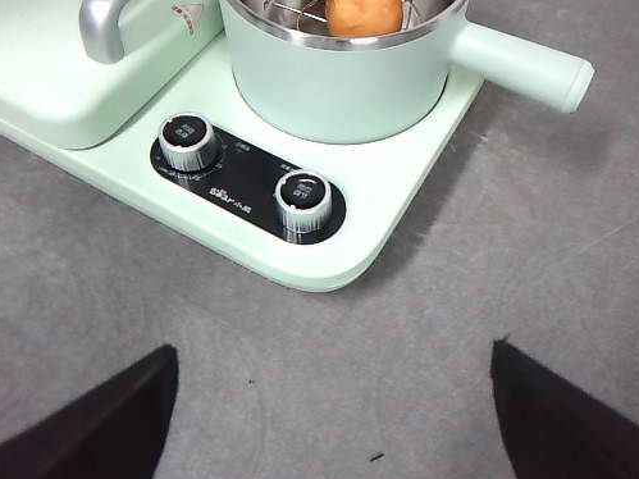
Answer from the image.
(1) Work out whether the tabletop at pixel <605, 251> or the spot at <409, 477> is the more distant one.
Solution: The tabletop at pixel <605, 251>.
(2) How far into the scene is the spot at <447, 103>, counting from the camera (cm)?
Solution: Approx. 39.7 cm.
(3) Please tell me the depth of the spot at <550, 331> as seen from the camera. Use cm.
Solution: Approx. 37.0 cm.
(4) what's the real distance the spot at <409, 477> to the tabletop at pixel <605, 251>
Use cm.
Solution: Approx. 20.7 cm.
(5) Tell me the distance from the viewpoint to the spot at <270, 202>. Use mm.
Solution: Approx. 351 mm.
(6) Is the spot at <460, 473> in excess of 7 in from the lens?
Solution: Yes.
